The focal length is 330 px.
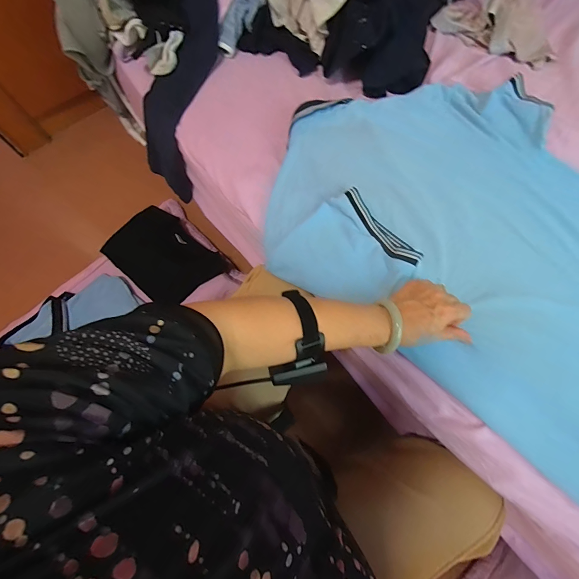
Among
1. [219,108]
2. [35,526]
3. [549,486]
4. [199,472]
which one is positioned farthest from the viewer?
[219,108]

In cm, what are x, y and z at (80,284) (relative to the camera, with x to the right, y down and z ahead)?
(-56.2, -1.4, 88.3)

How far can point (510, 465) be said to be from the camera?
39.5cm

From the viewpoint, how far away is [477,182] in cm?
51.4

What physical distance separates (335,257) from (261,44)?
0.458 metres

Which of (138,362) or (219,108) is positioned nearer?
(138,362)

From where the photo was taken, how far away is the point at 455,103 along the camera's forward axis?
569 mm

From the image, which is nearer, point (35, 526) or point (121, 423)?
point (35, 526)

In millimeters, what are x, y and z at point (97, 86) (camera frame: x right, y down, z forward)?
(-394, -415, 671)

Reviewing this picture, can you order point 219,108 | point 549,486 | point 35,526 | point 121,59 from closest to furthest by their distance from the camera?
point 35,526 → point 549,486 → point 219,108 → point 121,59

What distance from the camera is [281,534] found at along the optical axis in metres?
0.210

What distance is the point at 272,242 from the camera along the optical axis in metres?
0.495

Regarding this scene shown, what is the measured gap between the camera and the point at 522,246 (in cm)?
48.0

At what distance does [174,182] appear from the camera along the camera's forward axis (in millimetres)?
669

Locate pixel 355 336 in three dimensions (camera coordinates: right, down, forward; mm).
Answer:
(78, 56, 390)

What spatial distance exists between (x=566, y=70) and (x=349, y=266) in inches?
23.34

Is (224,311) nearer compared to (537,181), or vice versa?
(224,311)

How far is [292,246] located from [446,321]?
0.754ft

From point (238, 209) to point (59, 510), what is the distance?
457 mm

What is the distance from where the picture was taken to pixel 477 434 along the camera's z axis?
40.9 centimetres

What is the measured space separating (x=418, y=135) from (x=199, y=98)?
382mm

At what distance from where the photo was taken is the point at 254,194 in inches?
20.82

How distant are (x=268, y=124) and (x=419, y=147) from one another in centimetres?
25.1
